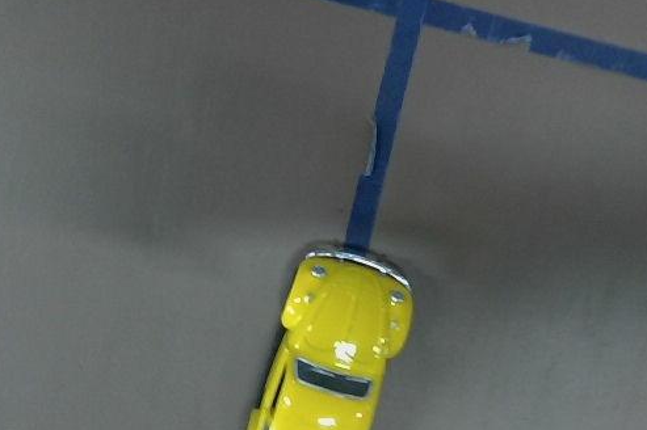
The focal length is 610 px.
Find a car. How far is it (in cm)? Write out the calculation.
Position in the image: (348, 311)
Edge pixels: (272, 365), (377, 403)
Span in the image = sqrt((377 - 272)**2 + (403 - 365)**2) = 112 px
True span ~ 4.2 cm
Distance = focal length * true span / span in the image = 610 * 4.2 / 112 = 22.9 cm
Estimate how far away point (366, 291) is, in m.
0.227
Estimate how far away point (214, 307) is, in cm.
25.0
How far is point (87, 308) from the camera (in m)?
0.249
